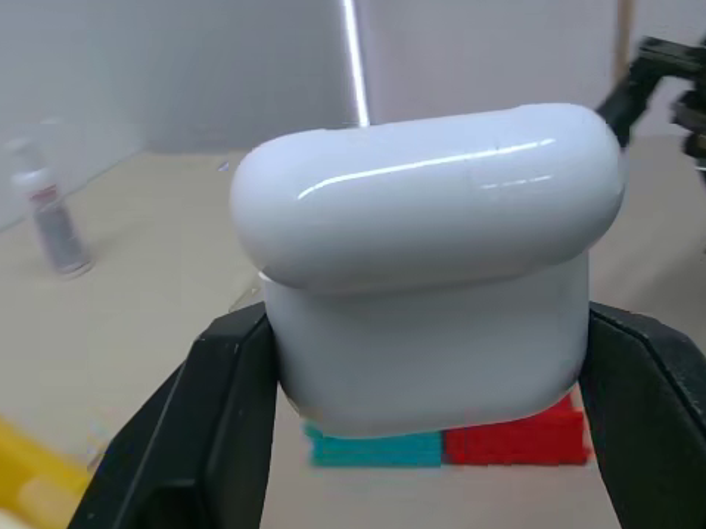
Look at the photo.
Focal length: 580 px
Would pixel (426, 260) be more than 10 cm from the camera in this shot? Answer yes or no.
No.
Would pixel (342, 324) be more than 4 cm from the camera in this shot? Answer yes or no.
Yes.
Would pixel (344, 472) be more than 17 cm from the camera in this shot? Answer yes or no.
Yes.
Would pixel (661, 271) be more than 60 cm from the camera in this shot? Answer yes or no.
No.
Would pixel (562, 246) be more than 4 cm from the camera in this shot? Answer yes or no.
Yes.
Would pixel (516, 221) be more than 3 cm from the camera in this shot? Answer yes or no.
Yes.
